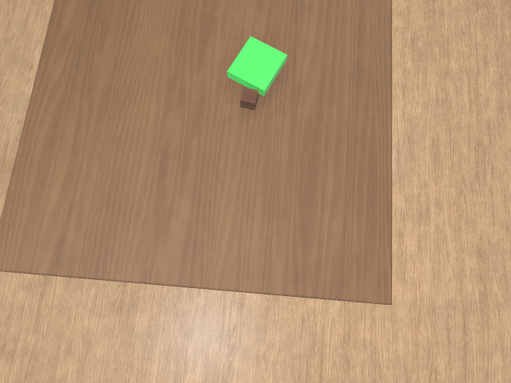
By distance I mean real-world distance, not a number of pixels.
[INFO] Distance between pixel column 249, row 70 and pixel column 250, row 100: 6.7cm
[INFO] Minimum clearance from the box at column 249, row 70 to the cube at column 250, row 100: 0.8cm
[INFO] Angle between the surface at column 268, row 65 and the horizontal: 0 degrees
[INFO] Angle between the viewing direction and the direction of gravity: 16 degrees
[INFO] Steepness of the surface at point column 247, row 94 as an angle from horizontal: 0 degrees
